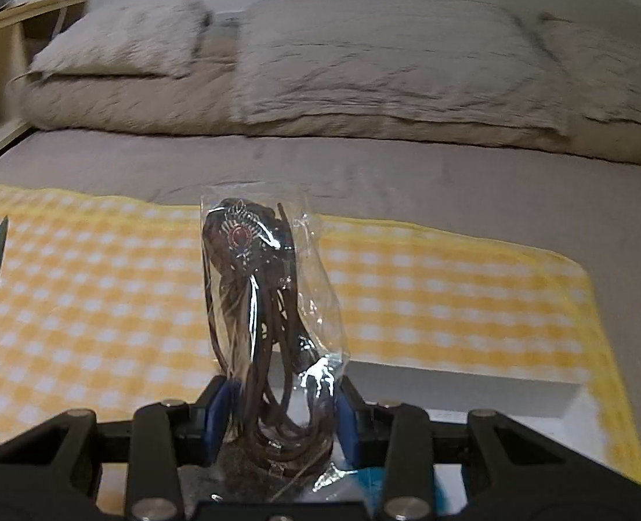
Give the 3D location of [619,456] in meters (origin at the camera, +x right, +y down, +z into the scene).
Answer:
(0.283, 0.175, 0.300)

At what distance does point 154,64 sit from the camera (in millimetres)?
798

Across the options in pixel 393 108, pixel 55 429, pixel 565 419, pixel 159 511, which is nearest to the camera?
pixel 159 511

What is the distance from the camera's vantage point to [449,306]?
0.46 meters

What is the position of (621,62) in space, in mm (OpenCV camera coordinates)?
(741, -485, 780)

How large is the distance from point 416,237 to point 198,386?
0.33 metres

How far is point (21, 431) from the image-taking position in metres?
0.30

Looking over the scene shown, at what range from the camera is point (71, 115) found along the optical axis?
2.588 feet

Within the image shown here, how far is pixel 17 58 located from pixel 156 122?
421 mm

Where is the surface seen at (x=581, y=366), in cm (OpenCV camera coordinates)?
(27.9, 10.8, 38.8)

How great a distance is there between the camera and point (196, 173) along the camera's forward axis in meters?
0.69

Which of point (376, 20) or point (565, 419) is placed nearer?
point (565, 419)

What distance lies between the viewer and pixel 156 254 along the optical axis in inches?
20.27

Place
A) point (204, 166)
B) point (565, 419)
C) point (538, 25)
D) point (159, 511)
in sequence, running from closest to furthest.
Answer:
point (159, 511) < point (565, 419) < point (204, 166) < point (538, 25)

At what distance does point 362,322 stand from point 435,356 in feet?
0.27

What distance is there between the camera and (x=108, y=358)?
0.39m

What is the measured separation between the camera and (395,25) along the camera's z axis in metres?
0.84

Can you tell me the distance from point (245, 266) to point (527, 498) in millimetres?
109

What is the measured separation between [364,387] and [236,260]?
0.787 ft

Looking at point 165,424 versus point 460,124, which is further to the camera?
point 460,124

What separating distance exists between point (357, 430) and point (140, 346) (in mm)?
366

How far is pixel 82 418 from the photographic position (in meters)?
0.08
